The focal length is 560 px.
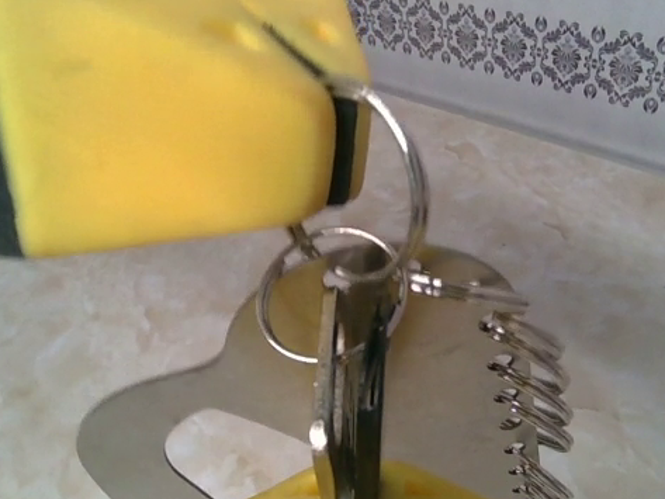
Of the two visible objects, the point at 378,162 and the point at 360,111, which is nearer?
the point at 360,111

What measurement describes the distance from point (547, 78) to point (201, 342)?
16.94 inches

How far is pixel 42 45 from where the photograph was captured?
0.055 m

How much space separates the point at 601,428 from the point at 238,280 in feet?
1.022

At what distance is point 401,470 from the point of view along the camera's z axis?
84 mm

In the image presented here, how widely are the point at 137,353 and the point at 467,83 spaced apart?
0.466 metres

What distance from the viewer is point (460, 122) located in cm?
62.1

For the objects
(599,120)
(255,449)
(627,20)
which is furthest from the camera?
(599,120)

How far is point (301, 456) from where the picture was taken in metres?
0.353

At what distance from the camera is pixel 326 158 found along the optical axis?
61 mm

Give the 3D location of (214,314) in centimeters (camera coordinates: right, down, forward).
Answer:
(-9.9, 5.5, 46.8)

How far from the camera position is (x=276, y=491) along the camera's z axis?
0.260ft

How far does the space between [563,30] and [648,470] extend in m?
0.410

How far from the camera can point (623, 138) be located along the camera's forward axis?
1.769ft

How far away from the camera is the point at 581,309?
39.8 centimetres

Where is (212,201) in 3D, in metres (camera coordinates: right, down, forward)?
(-0.013, -0.005, 0.062)

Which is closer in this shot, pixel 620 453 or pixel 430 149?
pixel 620 453

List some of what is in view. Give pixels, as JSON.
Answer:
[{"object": "wire ring", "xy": [408, 187]}, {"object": "key", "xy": [366, 406]}]
